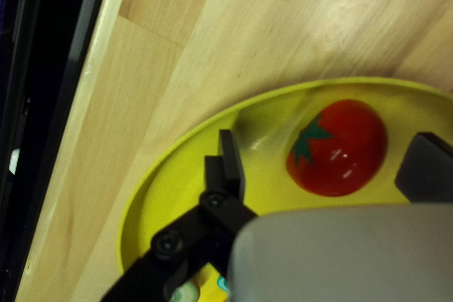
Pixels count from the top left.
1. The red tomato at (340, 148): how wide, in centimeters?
5.4 cm
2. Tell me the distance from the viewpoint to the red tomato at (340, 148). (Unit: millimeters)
151 mm
